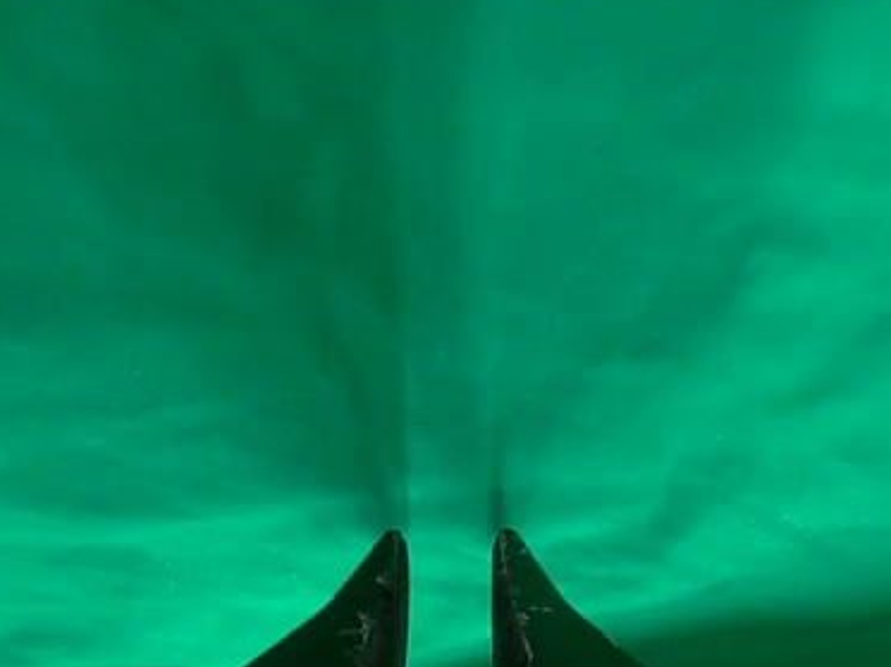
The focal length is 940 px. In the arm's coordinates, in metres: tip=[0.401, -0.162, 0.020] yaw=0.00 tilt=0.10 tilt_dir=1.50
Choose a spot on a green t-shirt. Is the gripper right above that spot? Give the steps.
Green t-shirt: at (689, 213)
Going straight down, the gripper lands at: (445, 518)
Error right in the picture ≈ 0.029 m
Error up in the picture ≈ 0.058 m
Picture right, in the arm's axes = (cos(yaw), sin(yaw)) = (cos(0.00), sin(0.00)) = (1.000, 0.000)
Picture up, in the arm's axes = (-sin(yaw), cos(yaw)) = (0.000, 1.000)
Move = error right · picture right + error up · picture up = 0.029 · (1.000, 0.000) + 0.058 · (0.000, 1.000) = (0.029, 0.058) m
New position = tip + move = (0.401, -0.162) + (0.029, 0.058) = (0.430, -0.104) m
Length of the move = √(0.029² + 0.058²) = 0.065 m
Lined up (within 0.02 m)? 0.065 ≥ 0.02, so no
